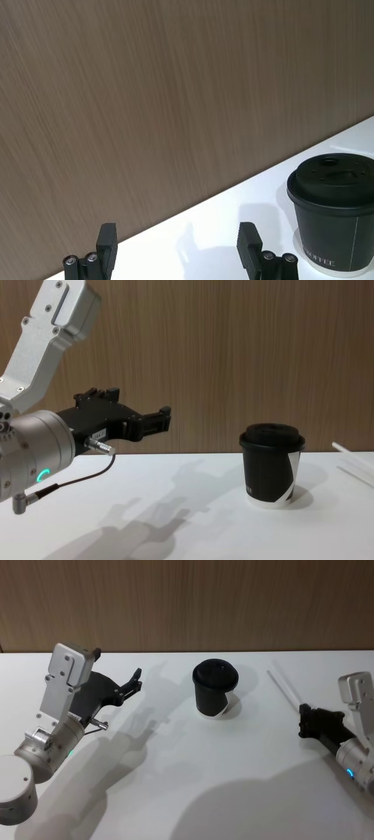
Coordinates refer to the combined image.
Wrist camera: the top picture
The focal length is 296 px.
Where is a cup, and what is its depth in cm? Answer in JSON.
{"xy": [342, 208], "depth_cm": 24.1}
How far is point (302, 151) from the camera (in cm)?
54.3
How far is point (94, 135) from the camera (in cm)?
37.2
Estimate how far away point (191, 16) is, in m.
0.376
